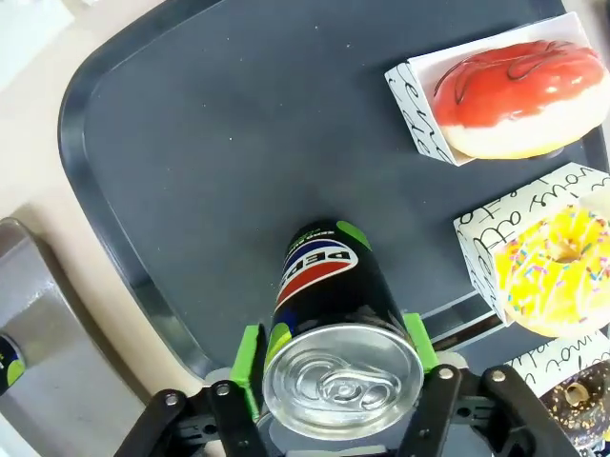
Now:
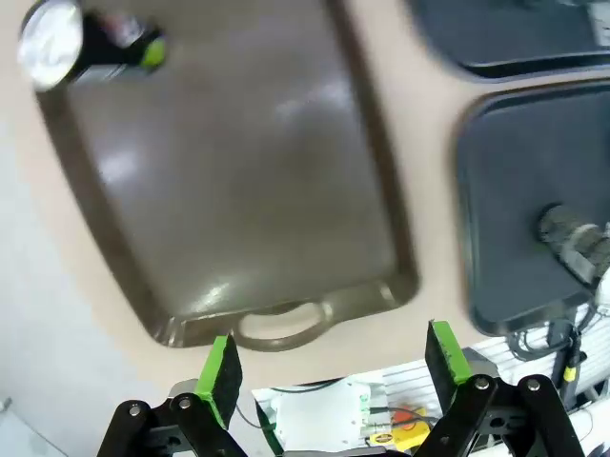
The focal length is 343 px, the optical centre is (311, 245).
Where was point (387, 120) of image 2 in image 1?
hidden
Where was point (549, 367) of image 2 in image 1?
out of view
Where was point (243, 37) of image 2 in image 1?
[60, 358]
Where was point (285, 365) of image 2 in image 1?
out of view
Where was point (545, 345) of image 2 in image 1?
out of view
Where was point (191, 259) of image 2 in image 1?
out of view
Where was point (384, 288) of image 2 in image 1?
out of view
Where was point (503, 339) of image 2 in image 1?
out of view
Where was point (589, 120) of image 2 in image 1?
hidden
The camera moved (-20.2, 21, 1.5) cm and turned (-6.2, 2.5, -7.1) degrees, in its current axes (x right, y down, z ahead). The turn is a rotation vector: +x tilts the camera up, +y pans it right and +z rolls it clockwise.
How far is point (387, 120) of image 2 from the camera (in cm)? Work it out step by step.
In image 1: hidden, so can't triangulate
Estimated depth ~ 25.5 cm
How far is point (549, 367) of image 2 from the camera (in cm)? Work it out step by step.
In image 1: out of view, so can't triangulate
Estimated depth ~ 63.0 cm
